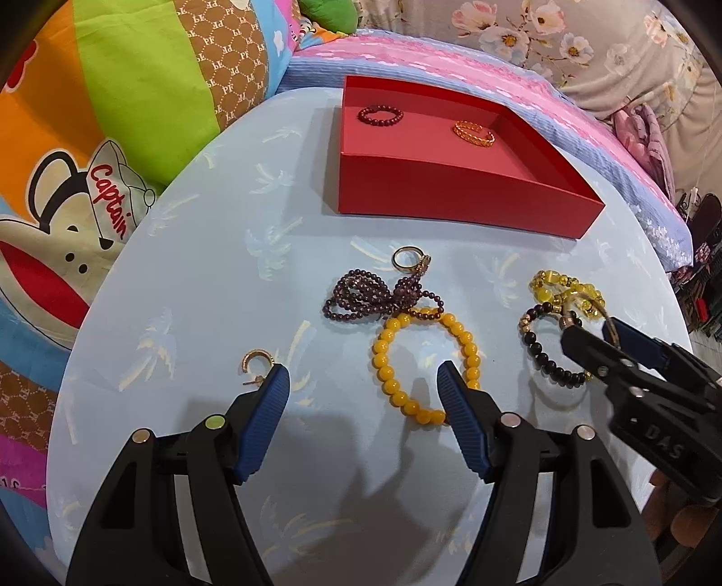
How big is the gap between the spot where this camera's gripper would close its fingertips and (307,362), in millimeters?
27

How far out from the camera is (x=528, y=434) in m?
0.065

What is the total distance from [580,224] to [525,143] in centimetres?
15.5

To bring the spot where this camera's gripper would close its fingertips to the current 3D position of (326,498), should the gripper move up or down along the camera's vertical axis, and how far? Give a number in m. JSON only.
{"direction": "down", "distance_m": 0.058}

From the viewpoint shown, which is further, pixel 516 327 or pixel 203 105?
pixel 203 105

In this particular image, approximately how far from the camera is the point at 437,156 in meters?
0.255

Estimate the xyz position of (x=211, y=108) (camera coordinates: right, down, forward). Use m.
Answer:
(-0.174, -0.215, 0.237)

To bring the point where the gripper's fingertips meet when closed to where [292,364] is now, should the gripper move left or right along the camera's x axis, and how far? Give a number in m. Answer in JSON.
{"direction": "left", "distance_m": 0.034}

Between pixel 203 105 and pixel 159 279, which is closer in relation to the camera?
pixel 159 279

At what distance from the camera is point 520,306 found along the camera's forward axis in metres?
0.166

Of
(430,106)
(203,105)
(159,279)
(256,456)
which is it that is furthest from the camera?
(430,106)

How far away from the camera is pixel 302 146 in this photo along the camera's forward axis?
0.243 m

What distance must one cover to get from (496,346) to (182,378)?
178 millimetres

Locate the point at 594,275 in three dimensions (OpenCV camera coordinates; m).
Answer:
(0.220, -0.016, 0.193)

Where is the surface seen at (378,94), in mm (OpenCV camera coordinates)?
(24, -264, 301)

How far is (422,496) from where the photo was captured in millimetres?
102

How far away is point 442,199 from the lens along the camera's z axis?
18.0 cm

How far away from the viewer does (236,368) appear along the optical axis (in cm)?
12.8

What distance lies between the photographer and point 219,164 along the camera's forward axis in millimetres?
219

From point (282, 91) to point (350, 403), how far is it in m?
0.545

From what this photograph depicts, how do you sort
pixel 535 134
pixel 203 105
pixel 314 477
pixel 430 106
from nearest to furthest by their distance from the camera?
pixel 314 477, pixel 203 105, pixel 535 134, pixel 430 106

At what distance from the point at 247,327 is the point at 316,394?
0.170 feet

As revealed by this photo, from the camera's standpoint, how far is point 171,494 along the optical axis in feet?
0.174

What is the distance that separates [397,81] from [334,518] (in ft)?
1.404

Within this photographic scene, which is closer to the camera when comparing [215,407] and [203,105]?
[215,407]

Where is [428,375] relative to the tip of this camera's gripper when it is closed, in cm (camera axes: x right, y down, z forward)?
(3.5, 0.8, 0.7)

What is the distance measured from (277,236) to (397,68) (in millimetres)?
440
